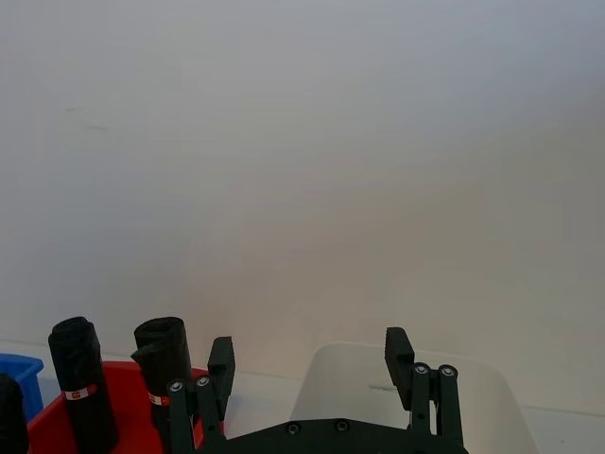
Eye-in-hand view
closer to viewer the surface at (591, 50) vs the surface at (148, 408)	The surface at (591, 50)
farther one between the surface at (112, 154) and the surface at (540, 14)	The surface at (112, 154)
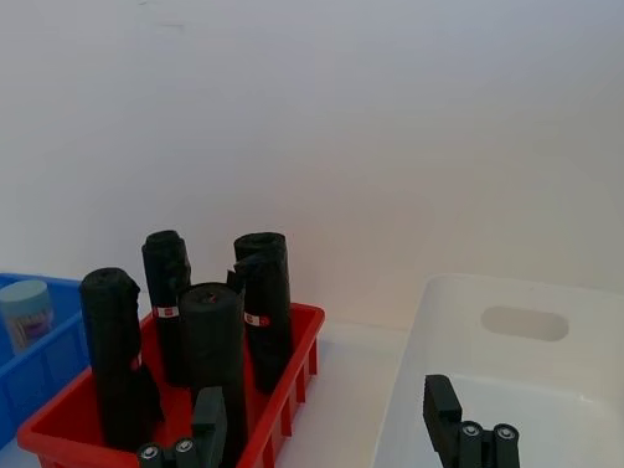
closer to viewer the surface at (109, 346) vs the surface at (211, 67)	The surface at (109, 346)
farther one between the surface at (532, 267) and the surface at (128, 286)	The surface at (532, 267)
